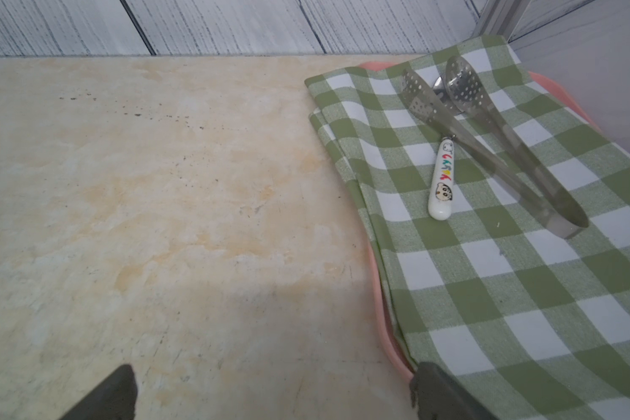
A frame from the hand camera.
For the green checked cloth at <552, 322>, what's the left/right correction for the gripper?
I'd say 15.2 centimetres to the right.
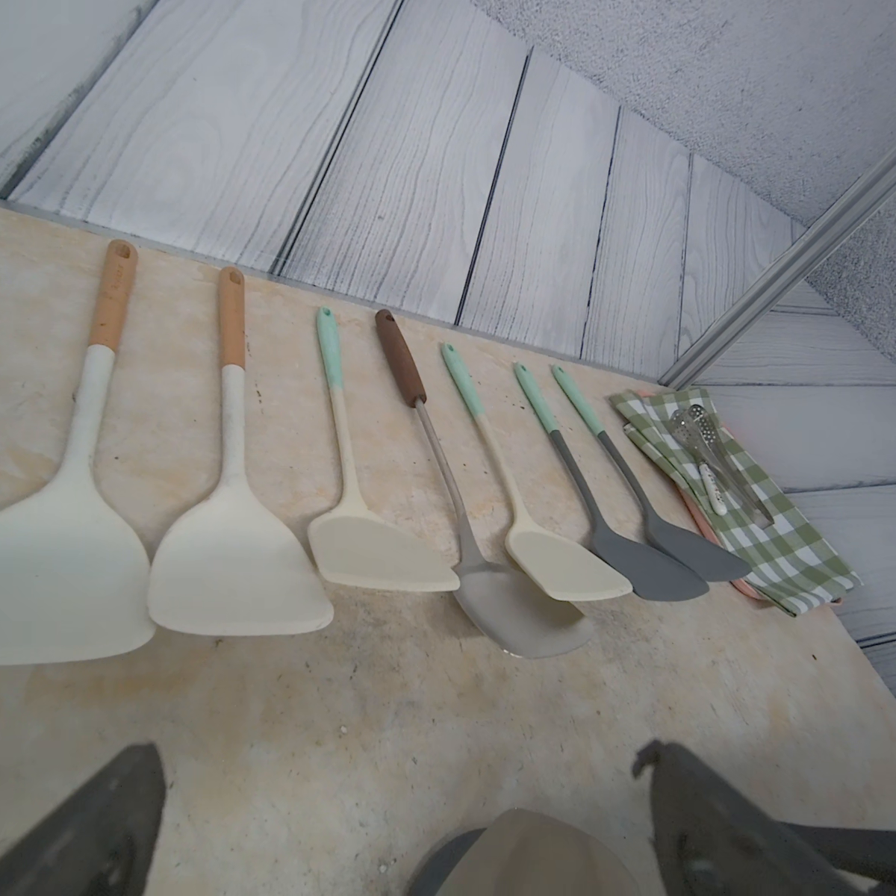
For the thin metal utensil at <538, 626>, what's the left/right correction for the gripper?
I'd say 10.4 centimetres to the right.
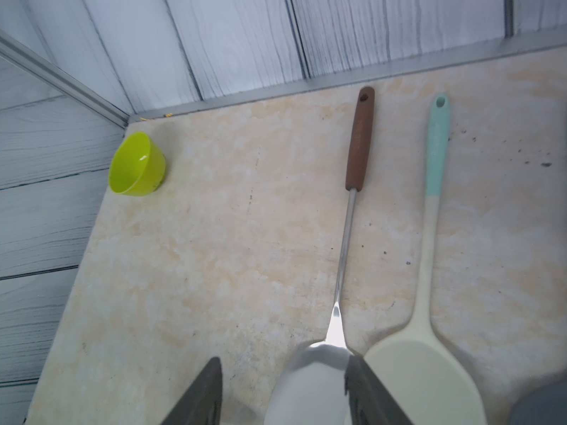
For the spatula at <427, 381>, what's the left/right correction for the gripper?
I'd say 11.7 centimetres to the right.
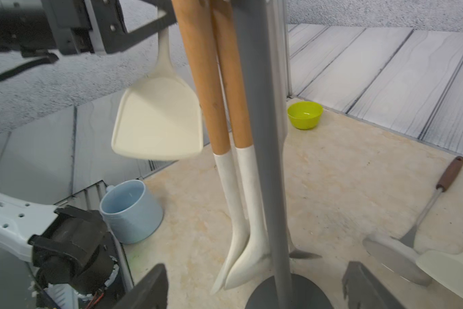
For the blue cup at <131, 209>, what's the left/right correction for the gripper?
I'd say 25.0 centimetres to the left.
